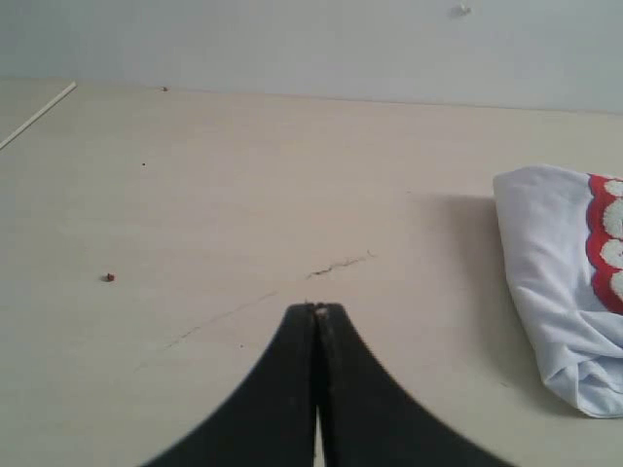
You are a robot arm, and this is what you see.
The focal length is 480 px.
> Give the depth of the spot at (259, 56) relative to the camera.
25.4 inches
> What is the depth value of the spot at (101, 167)?
19.9 inches
> What's the z-distance of the spot at (305, 311) from the camera?
4.3 inches
> What is the distance between the camera and the spot at (125, 221)?
17.0 inches
> How much is the distance from the spot at (372, 310) to the spot at (399, 362)?
1.8 inches
> What's the z-distance of the spot at (372, 310) from the camera?
13.8 inches
> Distance of the spot at (399, 362) from the lens?
12.4 inches
> What is the depth value of the spot at (243, 249)?
15.9 inches
